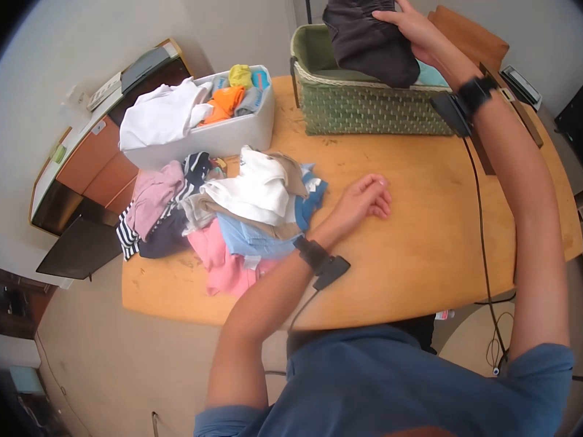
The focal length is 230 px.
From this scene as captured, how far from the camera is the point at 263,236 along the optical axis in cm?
37.9

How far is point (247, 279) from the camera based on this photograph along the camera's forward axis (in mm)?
407

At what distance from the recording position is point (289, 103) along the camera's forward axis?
1.799 ft

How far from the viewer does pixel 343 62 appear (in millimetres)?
266

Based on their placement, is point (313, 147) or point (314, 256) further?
point (313, 147)

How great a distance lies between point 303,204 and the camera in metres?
0.407

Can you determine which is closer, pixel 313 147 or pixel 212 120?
pixel 212 120

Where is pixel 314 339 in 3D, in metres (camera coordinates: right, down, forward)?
(0.050, 0.281, 0.467)

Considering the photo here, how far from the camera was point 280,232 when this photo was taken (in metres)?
0.390

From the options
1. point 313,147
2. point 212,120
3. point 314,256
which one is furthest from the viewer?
point 313,147

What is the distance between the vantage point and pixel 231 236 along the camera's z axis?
367 mm

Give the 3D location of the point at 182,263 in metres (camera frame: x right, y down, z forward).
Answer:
(-0.242, 0.099, 0.451)

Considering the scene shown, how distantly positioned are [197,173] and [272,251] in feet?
0.736

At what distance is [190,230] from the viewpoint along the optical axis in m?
0.399

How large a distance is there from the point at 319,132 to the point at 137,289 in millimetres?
595

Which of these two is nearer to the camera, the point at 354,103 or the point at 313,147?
the point at 354,103

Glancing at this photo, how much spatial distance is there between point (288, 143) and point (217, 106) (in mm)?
191

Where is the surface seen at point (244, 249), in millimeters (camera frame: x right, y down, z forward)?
(-77, 50, 360)

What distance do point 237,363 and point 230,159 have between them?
42.9cm

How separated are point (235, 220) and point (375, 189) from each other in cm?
24.3

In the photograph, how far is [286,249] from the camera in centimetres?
39.9

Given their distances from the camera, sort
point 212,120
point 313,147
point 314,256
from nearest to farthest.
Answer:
point 314,256, point 212,120, point 313,147

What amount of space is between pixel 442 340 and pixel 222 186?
1352mm
